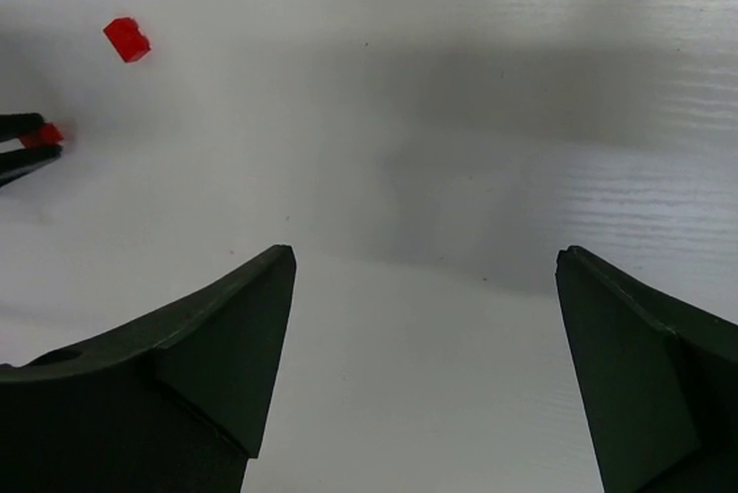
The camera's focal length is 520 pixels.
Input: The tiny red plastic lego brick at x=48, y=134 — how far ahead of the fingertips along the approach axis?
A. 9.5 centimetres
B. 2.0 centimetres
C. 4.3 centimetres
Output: A
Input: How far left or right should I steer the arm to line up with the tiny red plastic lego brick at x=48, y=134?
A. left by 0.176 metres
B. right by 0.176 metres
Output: A
